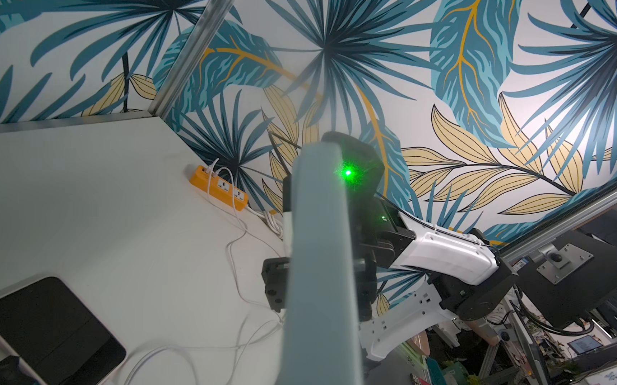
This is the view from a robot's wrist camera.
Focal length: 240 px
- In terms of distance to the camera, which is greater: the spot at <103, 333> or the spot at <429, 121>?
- Of the spot at <103, 333> and the spot at <429, 121>, the one with the larger depth is the spot at <429, 121>.
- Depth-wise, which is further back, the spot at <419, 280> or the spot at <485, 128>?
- Ranking the spot at <419, 280> and the spot at <485, 128> by depth, the farther comes out as the spot at <419, 280>.
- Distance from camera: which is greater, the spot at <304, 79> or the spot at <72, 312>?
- Of the two, the spot at <304, 79> and the spot at <72, 312>, the farther is the spot at <304, 79>.
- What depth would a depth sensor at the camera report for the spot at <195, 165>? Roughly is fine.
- The range from the camera to the spot at <195, 165> is 0.71 metres.
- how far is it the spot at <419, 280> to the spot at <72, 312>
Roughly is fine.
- Going straight from the spot at <419, 280> to the spot at <72, 312> covers 0.86 metres.
